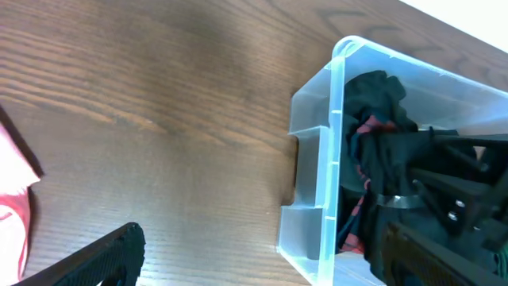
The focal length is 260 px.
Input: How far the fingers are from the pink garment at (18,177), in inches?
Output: About 10.9 inches
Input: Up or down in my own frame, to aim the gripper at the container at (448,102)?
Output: Down
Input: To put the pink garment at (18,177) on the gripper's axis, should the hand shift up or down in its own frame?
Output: Down
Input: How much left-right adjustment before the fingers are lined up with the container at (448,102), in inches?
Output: 12.0 inches right
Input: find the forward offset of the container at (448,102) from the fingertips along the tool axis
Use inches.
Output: About 12.7 inches
